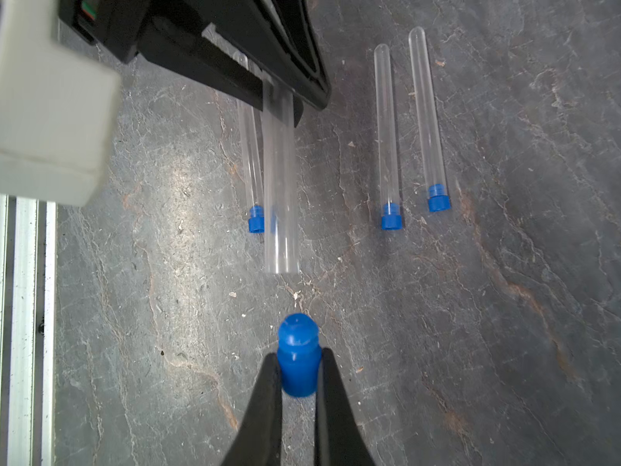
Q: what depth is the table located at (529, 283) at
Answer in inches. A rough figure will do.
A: 9 in from the camera.
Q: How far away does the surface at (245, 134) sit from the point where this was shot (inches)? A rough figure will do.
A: Estimated at 9 in.
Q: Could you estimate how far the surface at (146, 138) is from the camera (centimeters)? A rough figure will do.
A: It's roughly 23 cm from the lens.
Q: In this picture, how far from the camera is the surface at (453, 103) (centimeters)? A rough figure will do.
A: 25 cm.
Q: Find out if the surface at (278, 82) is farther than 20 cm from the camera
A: no
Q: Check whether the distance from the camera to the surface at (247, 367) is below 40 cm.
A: yes
